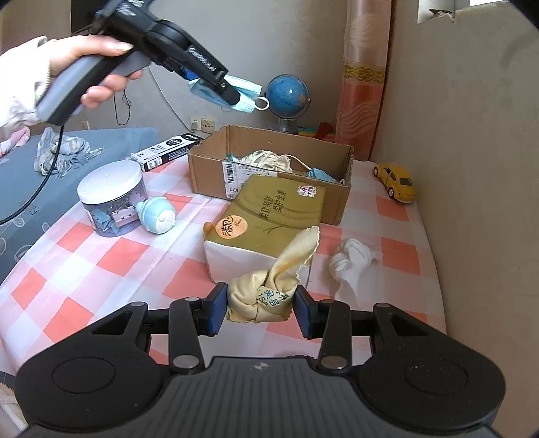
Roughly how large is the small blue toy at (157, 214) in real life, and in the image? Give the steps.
Actual span ≈ 4.8 cm
Edge pixels: (150, 197), (165, 233)
Span in pixels = sqrt((165 - 150)^2 + (233 - 197)^2) = 39 px
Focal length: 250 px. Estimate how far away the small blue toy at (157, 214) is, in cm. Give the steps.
Distance from the camera = focal length * actual span / span in pixels = 250 * 4.8 / 39 = 30.8 cm
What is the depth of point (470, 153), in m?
0.223
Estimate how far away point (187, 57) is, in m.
0.172
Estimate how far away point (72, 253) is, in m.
0.276
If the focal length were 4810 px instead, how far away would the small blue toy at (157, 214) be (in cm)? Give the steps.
Distance from the camera = focal length * actual span / span in pixels = 4810 * 4.8 / 39 = 592.0 cm
